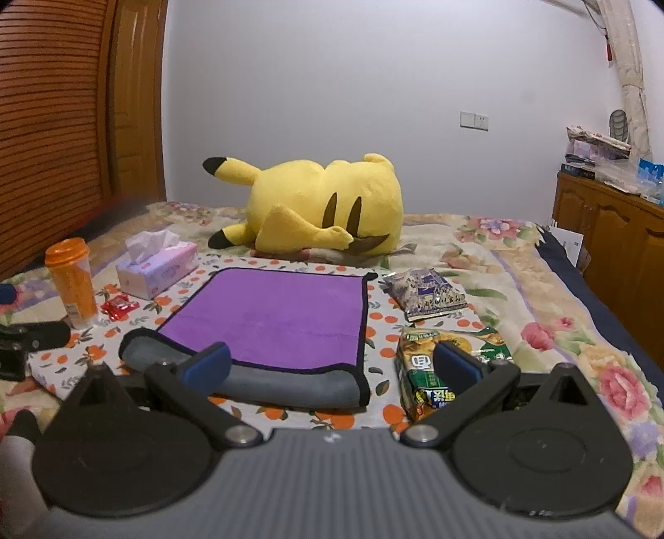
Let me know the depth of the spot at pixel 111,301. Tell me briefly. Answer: The depth of the spot at pixel 111,301 is 0.438 m.
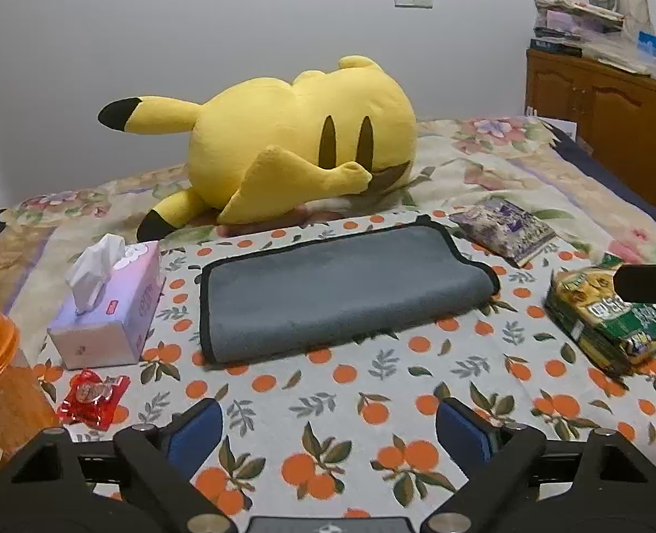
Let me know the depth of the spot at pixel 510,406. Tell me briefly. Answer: The depth of the spot at pixel 510,406 is 0.295 m.
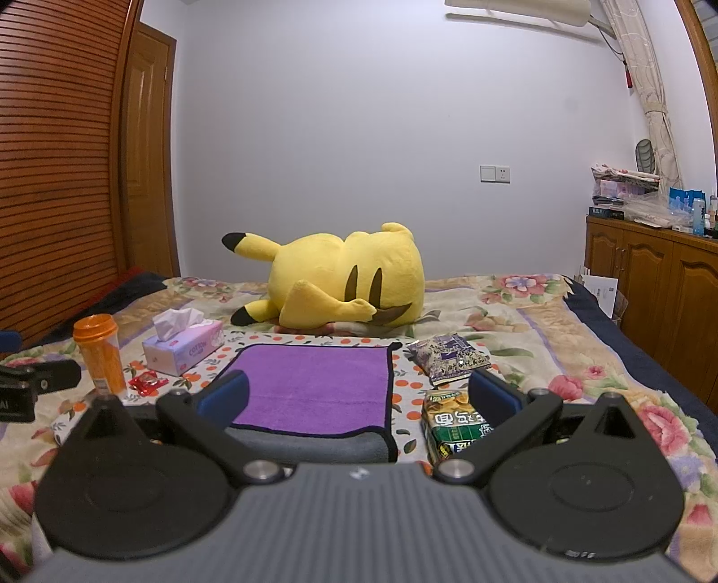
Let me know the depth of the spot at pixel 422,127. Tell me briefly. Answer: The depth of the spot at pixel 422,127 is 1.620 m.
